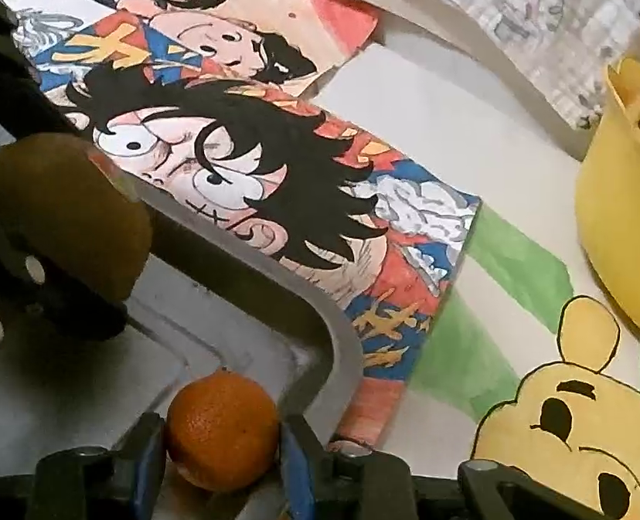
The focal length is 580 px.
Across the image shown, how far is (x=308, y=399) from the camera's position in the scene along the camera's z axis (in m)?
0.193

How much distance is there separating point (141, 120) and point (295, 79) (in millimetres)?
120

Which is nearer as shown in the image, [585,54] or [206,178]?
[206,178]

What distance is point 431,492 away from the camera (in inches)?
3.72

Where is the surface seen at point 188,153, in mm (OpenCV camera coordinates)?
(-64, -53, 278)

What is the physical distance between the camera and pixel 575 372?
269mm

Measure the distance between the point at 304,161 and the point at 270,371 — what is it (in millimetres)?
134

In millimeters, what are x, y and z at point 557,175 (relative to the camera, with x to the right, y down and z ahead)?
(177, -63, 399)

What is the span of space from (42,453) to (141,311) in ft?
0.220

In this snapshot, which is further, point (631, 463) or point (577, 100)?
point (577, 100)

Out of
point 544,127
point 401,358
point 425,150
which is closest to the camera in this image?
point 401,358

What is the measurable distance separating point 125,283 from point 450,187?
0.219 metres

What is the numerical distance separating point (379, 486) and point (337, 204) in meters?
0.212

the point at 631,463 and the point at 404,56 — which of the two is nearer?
the point at 631,463

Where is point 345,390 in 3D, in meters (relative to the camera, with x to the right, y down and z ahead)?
(0.009, 0.044, 0.195)

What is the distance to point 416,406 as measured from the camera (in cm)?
21.6

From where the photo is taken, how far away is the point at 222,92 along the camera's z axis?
328 millimetres

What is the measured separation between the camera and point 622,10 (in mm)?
331

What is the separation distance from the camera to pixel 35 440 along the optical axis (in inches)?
6.25

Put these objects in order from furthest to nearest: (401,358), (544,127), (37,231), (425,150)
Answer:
(544,127) > (425,150) > (401,358) > (37,231)

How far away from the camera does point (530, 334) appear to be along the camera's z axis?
274 millimetres

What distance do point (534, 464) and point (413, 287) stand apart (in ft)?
0.313

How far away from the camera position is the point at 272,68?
0.373 meters
